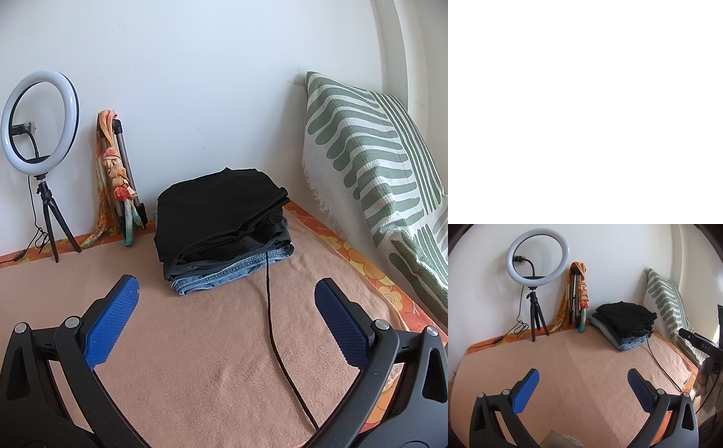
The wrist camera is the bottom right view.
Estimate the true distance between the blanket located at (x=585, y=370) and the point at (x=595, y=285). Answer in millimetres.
416 millimetres.

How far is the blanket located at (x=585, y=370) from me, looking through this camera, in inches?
12.0 inches.

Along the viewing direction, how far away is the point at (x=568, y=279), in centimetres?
40.0 centimetres.

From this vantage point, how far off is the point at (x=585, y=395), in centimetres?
23.8 centimetres.

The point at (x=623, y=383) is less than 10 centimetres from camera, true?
No.

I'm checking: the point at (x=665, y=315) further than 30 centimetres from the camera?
Yes.

